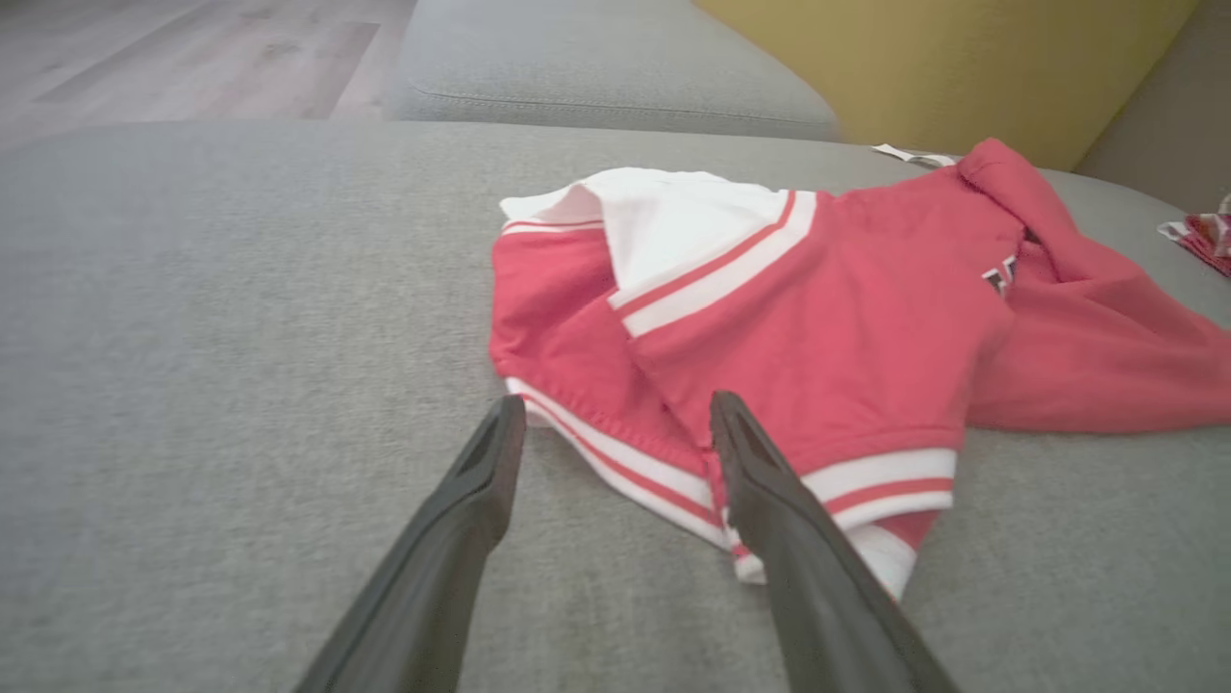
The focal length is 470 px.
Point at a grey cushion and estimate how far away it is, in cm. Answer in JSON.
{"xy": [574, 64], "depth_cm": 50.3}
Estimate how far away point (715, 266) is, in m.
0.151
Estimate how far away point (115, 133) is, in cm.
26.3
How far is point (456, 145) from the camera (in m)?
0.280
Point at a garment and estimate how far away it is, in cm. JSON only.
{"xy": [904, 311], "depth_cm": 15.9}
